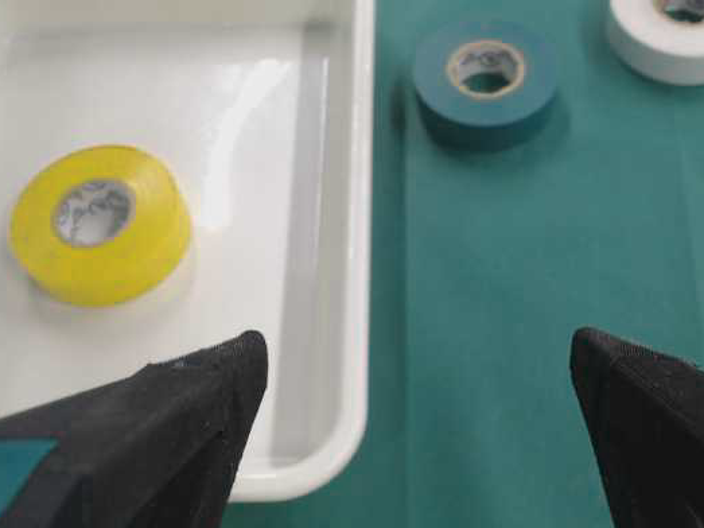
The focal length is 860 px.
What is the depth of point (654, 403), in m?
0.119
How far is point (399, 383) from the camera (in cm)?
35.3
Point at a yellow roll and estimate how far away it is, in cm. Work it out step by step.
Position in the image: (100, 222)
Endpoints: (33, 275), (172, 176)
Apparent span = √((172 − 33)² + (275 − 176)²) = 171 px
Actual span ≈ 7.3 cm
Depth = focal length × actual span / apparent span = 860 × 7.3 / 171 = 36.7 cm
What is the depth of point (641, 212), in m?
0.389
